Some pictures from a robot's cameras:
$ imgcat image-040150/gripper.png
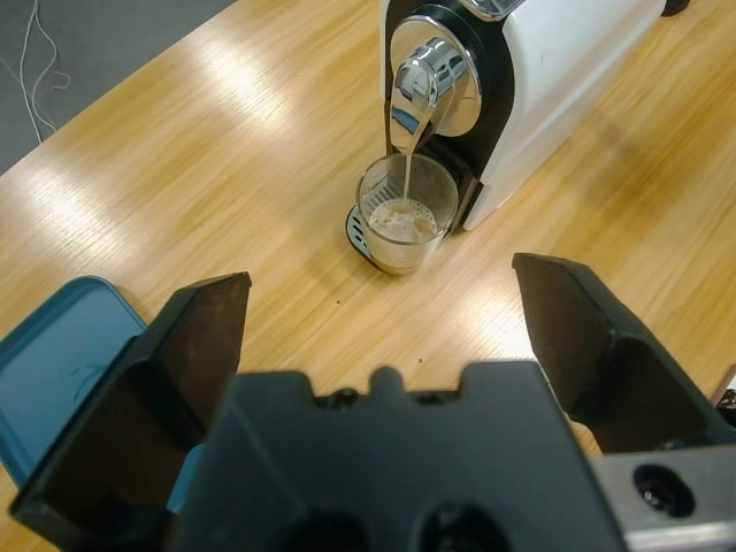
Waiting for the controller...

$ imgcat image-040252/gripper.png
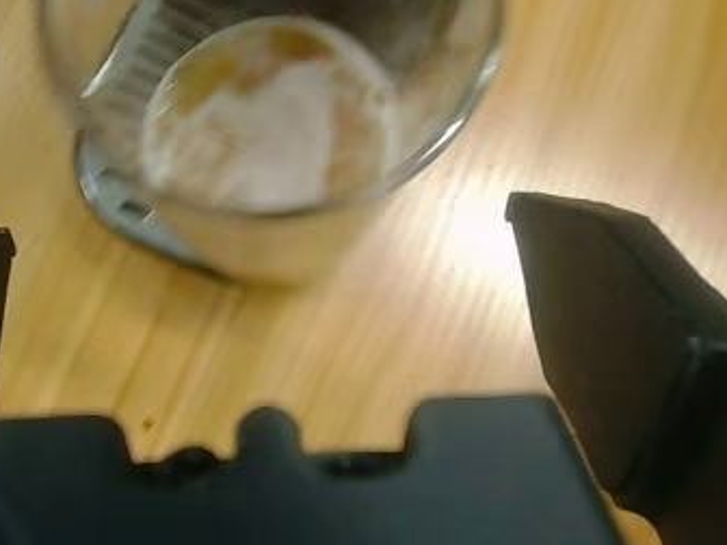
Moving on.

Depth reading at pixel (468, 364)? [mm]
204
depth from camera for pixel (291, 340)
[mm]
198
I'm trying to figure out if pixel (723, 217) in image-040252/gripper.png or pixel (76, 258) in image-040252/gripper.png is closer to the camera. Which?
pixel (76, 258) in image-040252/gripper.png
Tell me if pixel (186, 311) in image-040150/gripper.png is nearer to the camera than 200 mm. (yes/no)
Yes
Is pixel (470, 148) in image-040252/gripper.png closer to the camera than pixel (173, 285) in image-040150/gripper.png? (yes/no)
Yes
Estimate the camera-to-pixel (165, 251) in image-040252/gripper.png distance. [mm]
175
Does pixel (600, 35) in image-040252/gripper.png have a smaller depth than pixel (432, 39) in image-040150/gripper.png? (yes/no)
No
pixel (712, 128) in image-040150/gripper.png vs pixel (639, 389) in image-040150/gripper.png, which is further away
pixel (712, 128) in image-040150/gripper.png
